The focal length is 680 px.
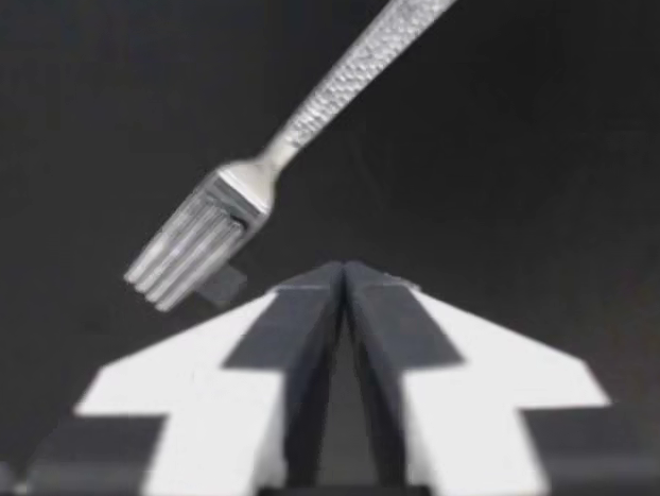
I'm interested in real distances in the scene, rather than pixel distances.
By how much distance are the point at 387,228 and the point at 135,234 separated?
9.8 cm

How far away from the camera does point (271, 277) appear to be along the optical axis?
0.870ft

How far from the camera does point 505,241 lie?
24.3 centimetres

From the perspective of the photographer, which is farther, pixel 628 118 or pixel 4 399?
pixel 4 399

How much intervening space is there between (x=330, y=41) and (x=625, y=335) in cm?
15.1

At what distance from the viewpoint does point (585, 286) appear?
9.59 inches

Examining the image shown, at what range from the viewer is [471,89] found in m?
0.228

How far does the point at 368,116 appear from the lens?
0.776 feet

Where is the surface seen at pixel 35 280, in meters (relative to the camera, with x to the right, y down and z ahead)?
(-0.120, 0.013, 0.279)

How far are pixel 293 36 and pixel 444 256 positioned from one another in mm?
95

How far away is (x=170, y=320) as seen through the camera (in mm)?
277

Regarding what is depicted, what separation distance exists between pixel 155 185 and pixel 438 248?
0.355 feet

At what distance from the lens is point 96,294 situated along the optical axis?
0.278 meters

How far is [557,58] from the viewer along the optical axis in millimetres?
217

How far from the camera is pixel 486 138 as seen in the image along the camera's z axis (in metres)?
0.233

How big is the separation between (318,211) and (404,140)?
0.135 feet

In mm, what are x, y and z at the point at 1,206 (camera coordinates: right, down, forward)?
(-129, -16, 270)

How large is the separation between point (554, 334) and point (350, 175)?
0.319ft

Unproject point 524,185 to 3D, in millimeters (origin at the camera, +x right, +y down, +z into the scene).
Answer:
(68, -22, 235)
